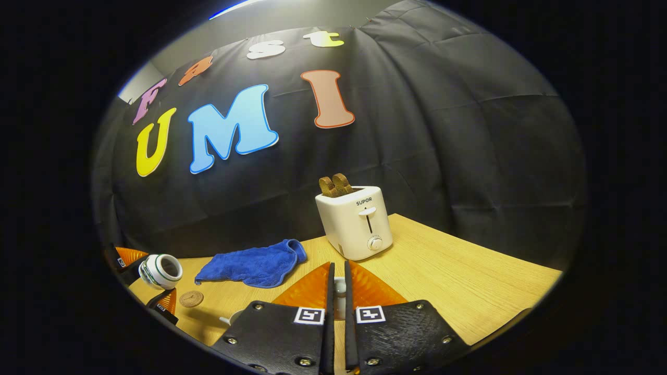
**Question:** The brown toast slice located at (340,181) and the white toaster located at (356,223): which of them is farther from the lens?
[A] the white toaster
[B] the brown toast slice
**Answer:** [B]

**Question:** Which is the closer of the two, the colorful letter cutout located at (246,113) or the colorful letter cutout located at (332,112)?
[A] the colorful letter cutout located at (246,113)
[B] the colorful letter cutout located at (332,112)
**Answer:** [A]

